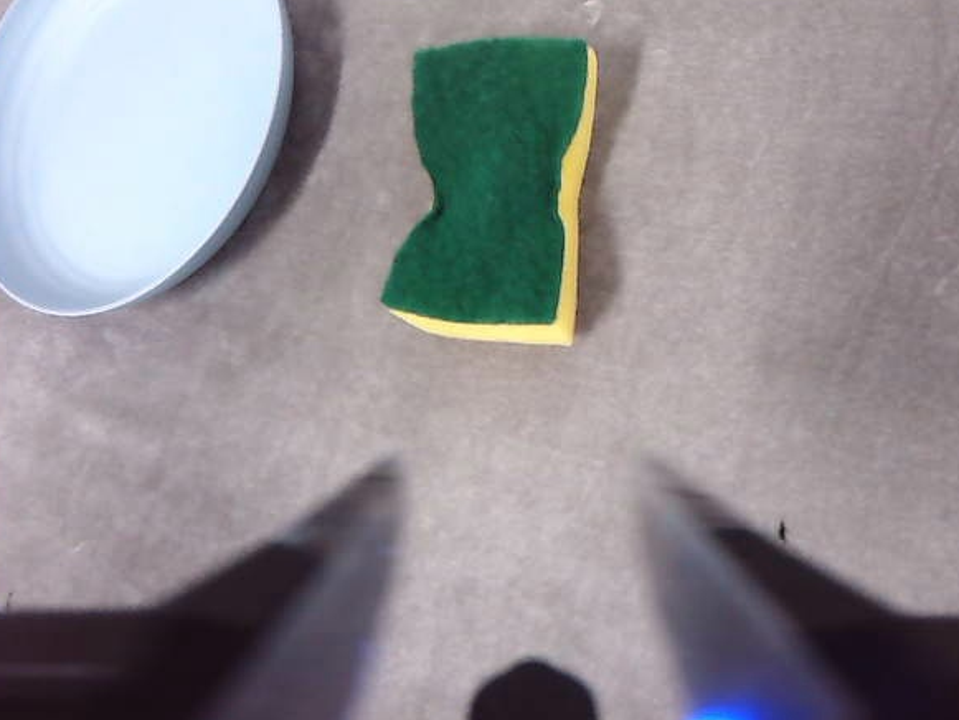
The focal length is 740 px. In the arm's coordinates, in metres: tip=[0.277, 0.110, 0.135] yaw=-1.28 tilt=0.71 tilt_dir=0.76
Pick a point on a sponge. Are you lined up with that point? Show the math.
Sponge: pixel (484, 270)
Spot straight below the gripper: (655, 492)
Offset right in the picture: about -0.047 m
Offset up in the picture: about 0.070 m
Picture right, in the arm's axes = (cos(yaw), sin(yaw)) = (cos(-1.28), sin(-1.28)) = (0.287, -0.958)
Picture up, in the arm's axes = (-sin(yaw), cos(yaw)) = (0.958, 0.287)
Move = offset right * picture right + offset up * picture up = -0.047 * (0.287, -0.958) + 0.070 * (0.958, 0.287) = (0.054, 0.065) m
New position = tip + move = (0.277, 0.110) + (0.054, 0.065) = (0.331, 0.175) m
Distance to move = sqrt(0.054^2 + 0.065^2) = 0.085 m
Lined up (within 0.02 m)? 0.085 >= 0.02, so no
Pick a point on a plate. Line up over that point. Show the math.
Plate: pixel (136, 98)
Spot straight below the gripper: (655, 492)
Offset right in the picture: about -0.244 m
Offset up in the picture: about 0.187 m
Picture right, in the arm's axes = (cos(yaw), sin(yaw)) = (cos(-1.28), sin(-1.28)) = (0.287, -0.958)
Picture up, in the arm's axes = (-sin(yaw), cos(yaw)) = (0.958, 0.287)
Move = offset right * picture right + offset up * picture up = -0.244 * (0.287, -0.958) + 0.187 * (0.958, 0.287) = (0.109, 0.287) m
New position = tip + move = (0.277, 0.110) + (0.109, 0.287) = (0.386, 0.397) m
Distance to move = sqrt(0.109^2 + 0.287^2) = 0.307 m
Lined up to begin with (within 0.02 m)? 0.307 >= 0.02, so no
